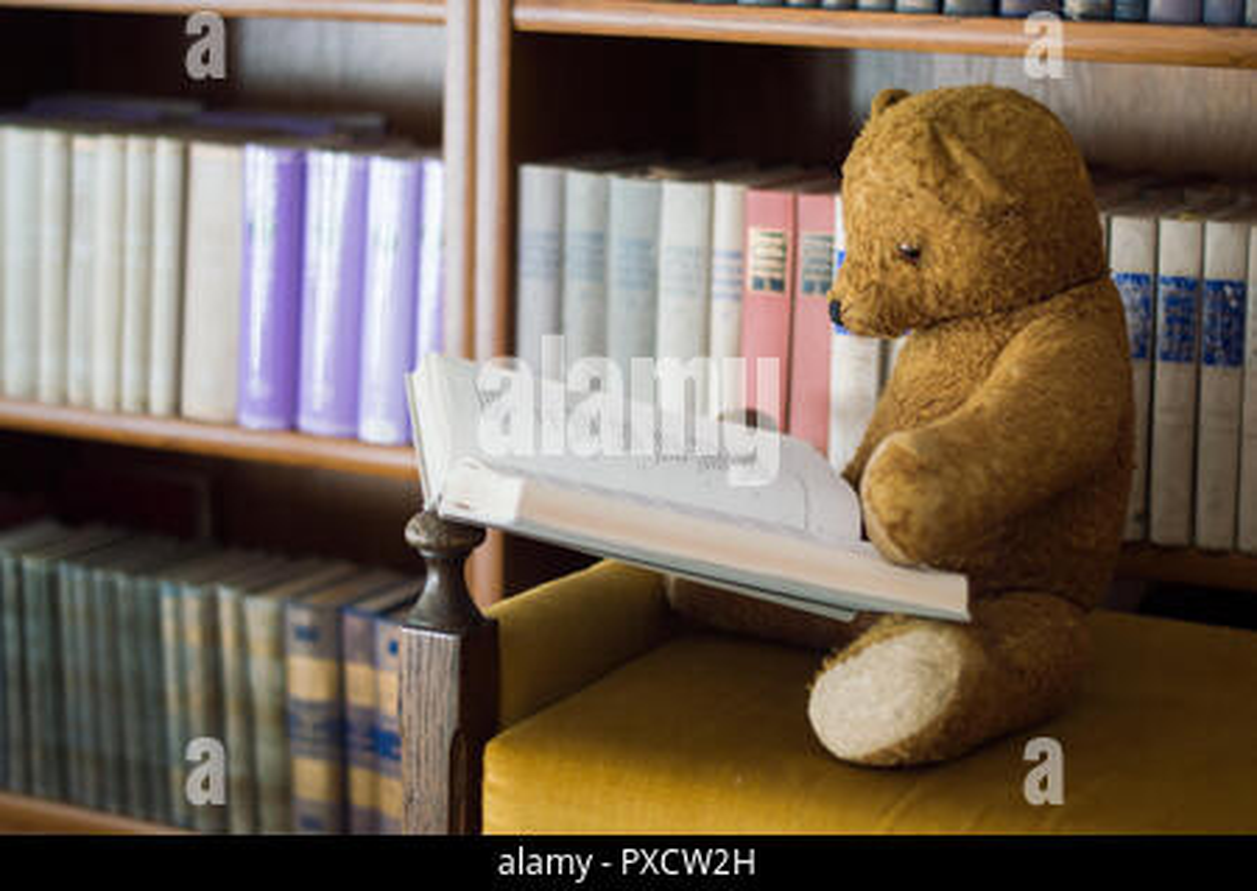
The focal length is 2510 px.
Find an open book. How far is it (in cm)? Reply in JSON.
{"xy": [655, 490], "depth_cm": 144.1}
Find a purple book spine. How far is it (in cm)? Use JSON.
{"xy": [331, 291], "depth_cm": 191.3}
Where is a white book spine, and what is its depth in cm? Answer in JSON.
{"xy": [1174, 381], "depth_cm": 169.2}
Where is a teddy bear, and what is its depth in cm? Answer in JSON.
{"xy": [973, 428], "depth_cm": 142.4}
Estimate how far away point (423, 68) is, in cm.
217.5
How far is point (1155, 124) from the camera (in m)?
1.929
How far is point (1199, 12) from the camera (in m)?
1.604
